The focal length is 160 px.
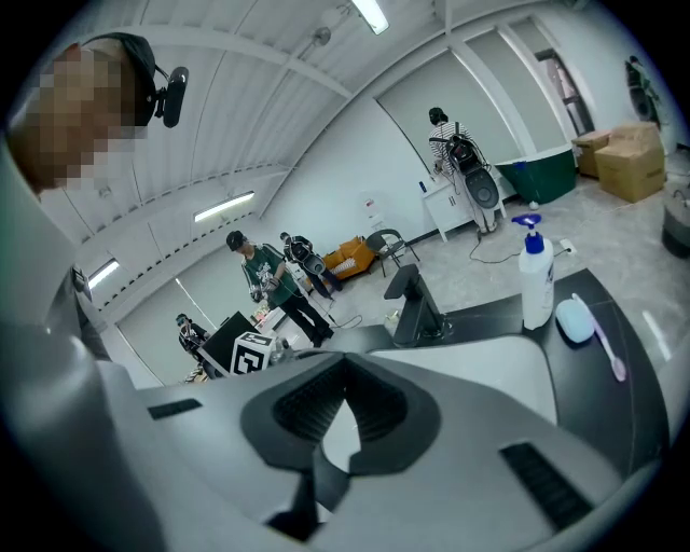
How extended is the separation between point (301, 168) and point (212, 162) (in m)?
1.698

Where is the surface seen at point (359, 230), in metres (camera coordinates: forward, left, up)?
(3.080, -0.261, 0.872)

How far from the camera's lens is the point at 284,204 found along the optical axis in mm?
3475

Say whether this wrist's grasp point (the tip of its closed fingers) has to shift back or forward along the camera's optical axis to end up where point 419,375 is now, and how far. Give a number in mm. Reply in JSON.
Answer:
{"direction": "back", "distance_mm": 31}

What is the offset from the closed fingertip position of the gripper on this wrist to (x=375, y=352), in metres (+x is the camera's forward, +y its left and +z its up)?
(0.312, -0.088, -0.156)

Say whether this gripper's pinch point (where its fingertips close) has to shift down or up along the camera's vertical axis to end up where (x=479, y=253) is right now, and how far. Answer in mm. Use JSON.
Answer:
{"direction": "up", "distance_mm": 282}

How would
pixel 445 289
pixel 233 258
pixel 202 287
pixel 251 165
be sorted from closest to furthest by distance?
1. pixel 445 289
2. pixel 251 165
3. pixel 202 287
4. pixel 233 258

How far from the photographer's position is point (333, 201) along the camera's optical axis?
296.2cm

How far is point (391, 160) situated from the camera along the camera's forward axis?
2.193 metres

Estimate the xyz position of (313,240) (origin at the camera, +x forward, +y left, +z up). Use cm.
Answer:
(368.4, 75.6, 79.5)

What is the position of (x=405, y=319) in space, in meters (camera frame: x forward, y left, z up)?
(0.270, -0.104, -0.077)

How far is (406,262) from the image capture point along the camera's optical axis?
238.1cm

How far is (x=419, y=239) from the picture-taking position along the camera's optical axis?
2677mm

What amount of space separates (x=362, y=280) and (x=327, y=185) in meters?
1.896

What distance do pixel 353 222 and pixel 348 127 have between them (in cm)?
166.8

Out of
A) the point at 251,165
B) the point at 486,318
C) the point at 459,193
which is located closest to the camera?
the point at 486,318

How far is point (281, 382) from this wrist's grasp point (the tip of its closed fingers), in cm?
4.3

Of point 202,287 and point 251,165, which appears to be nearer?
point 251,165

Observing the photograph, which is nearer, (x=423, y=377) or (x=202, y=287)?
(x=423, y=377)

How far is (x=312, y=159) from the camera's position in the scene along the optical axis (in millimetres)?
2663

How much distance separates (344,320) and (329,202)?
2226 mm

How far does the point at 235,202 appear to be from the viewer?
222.8 cm

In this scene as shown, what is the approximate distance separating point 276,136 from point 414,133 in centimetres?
207.8

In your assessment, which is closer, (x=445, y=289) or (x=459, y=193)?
(x=445, y=289)

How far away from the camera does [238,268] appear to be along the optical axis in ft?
12.086

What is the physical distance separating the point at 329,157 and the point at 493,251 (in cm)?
284.4

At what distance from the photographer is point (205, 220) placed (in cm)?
258.3
